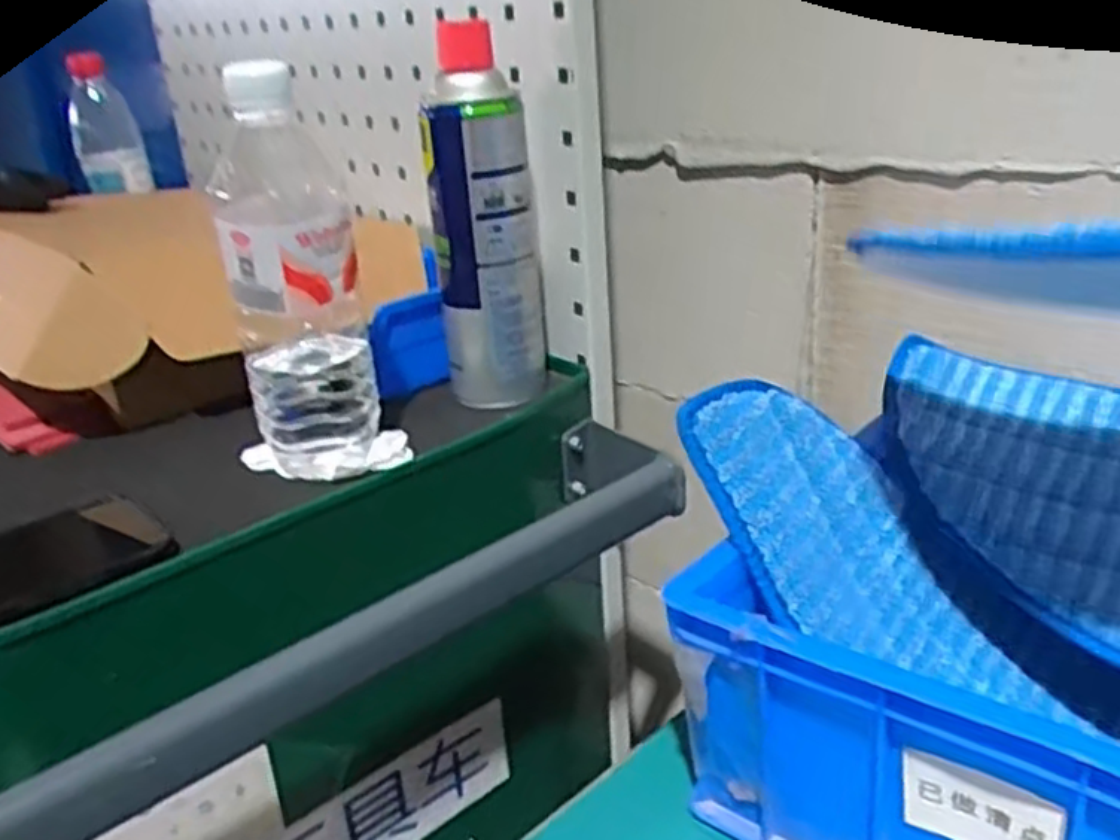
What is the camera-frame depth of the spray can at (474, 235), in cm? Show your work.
Edge pixels: (457, 19), (506, 407)
Actual span across the line of sight ≈ 25.0 cm
Apparent span = √((506 - 457)² + (407 - 19)²) = 391 px
Focal length ≈ 970 px
Distance = focal length · actual span / apparent span = 970 · 25.0 / 391 = 62.0 cm
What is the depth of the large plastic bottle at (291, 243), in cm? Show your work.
Edge pixels: (248, 61), (339, 478)
Actual span across the line of sight ≈ 23.4 cm
Apparent span = √((339 - 248)² + (478 - 61)²) = 427 px
Distance = focal length · actual span / apparent span = 970 · 23.4 / 427 = 53.2 cm
